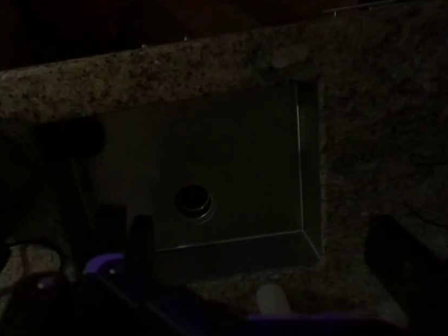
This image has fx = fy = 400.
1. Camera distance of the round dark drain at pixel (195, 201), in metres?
Close to 0.954 metres.
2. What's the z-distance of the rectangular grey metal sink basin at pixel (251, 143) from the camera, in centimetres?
87.3 centimetres or so.
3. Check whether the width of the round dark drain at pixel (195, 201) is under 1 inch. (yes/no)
no
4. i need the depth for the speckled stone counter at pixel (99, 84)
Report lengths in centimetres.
About 67.9 centimetres from the camera.
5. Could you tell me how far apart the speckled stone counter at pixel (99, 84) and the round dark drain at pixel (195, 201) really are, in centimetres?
Somewhere around 38.2 centimetres.
